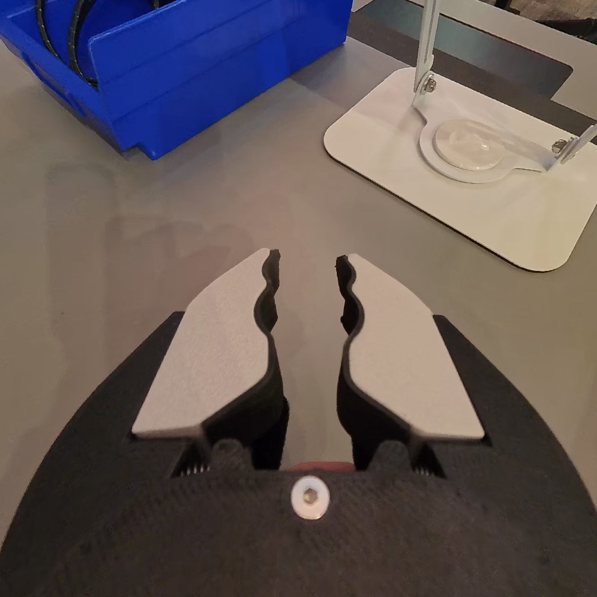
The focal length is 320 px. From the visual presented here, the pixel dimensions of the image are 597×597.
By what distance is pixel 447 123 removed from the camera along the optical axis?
0.914ft

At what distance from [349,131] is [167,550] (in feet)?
1.040

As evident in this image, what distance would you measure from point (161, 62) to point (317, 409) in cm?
26.1

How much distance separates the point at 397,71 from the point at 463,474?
390 mm

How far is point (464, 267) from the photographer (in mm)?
234

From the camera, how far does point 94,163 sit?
0.927 feet

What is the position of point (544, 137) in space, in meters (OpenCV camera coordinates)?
(0.233, -0.152, 0.280)

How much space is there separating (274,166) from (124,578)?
11.04 inches

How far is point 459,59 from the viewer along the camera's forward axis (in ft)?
1.103

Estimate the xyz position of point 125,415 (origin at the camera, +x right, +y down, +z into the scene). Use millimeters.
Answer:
(-35, 24, 67)

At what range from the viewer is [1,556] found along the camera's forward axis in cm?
5.0

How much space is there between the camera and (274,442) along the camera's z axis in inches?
7.53

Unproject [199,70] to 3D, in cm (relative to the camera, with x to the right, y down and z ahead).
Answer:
(-7.8, -18.3, 24.5)

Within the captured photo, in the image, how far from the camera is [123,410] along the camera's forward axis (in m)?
0.068

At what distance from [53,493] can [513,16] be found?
59.1 cm

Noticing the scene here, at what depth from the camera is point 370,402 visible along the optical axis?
2.71 inches

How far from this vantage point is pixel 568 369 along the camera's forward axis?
0.664ft

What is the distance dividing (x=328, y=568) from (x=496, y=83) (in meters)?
0.435
